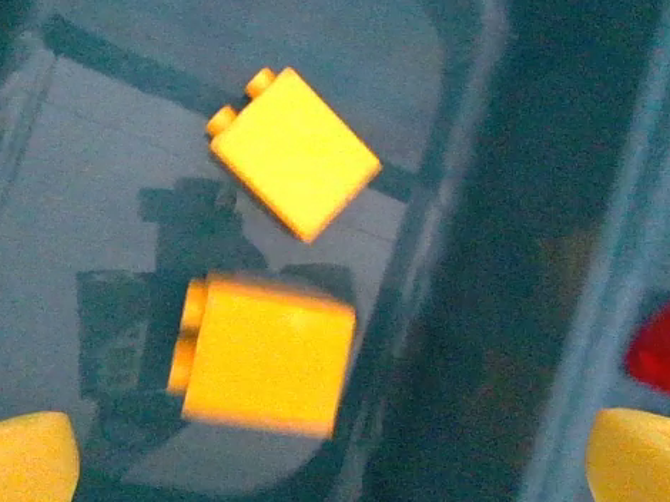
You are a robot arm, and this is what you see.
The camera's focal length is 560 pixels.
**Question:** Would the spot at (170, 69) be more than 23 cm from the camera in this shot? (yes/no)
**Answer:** no

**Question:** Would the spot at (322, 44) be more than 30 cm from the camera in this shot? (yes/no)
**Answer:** no

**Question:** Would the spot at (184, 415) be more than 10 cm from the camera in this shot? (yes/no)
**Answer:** yes

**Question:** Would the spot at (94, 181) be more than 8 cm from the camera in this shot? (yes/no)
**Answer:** yes

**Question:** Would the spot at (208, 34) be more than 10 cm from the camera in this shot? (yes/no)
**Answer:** yes

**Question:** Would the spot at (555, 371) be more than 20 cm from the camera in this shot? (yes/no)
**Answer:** no

